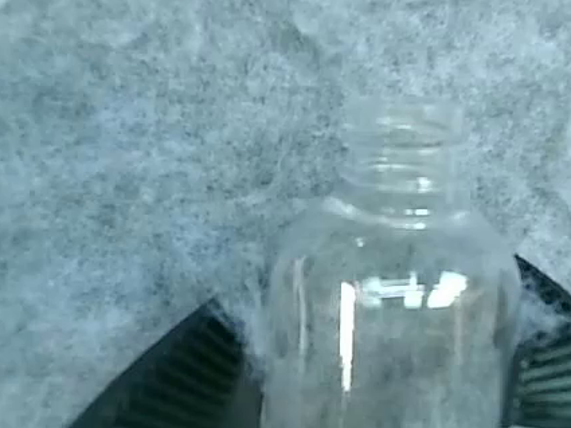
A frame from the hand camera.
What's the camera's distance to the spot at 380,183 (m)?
The depth of the spot at 380,183 is 0.106m.

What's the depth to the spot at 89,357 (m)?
The camera is separated from the spot at 89,357 by 0.113m.

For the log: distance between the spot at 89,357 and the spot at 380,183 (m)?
The spot at 380,183 lies at a distance from the spot at 89,357 of about 0.061m.

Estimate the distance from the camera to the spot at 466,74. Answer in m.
The estimated depth of the spot at 466,74 from the camera is 0.106m.

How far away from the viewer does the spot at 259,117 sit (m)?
The spot at 259,117 lies at roughly 0.104m from the camera.

